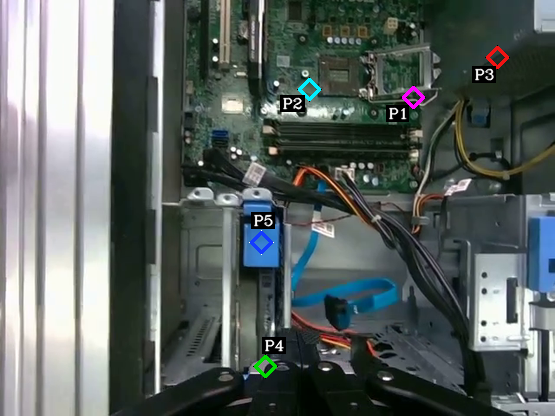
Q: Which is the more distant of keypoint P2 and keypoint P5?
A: keypoint P2
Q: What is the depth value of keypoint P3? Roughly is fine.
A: 10 inches
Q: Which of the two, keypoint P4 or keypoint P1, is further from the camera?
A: keypoint P1
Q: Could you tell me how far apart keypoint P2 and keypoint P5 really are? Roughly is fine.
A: 8 inches
